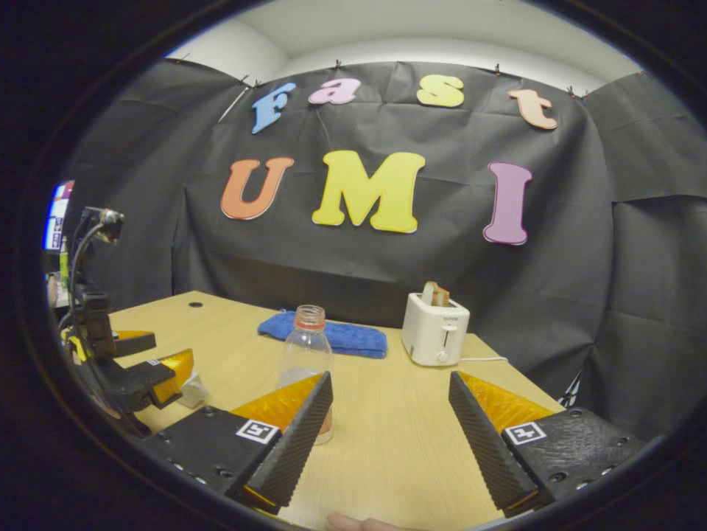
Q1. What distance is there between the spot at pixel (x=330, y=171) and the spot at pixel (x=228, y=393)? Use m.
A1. 0.816 m

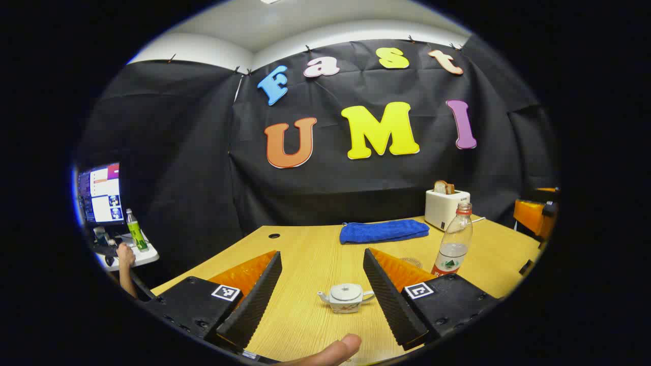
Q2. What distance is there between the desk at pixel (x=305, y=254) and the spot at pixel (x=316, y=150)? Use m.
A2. 0.534 m

